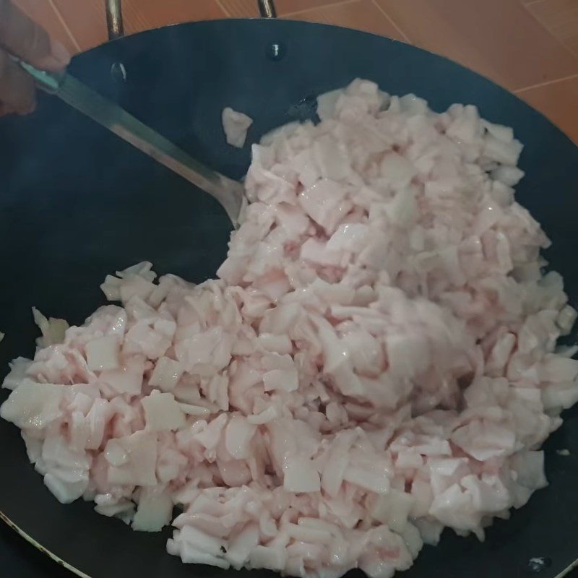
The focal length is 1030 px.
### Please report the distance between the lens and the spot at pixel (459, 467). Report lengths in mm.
Roughly 622 mm from the viewpoint.

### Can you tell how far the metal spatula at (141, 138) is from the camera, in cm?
I'd estimate 70.1 cm.

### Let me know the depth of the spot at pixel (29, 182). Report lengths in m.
I'd estimate 0.701 m.

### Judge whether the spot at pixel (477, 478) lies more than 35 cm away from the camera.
yes

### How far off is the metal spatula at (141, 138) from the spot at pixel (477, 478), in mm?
That's roughly 315 mm.

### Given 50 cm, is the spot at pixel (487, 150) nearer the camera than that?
no

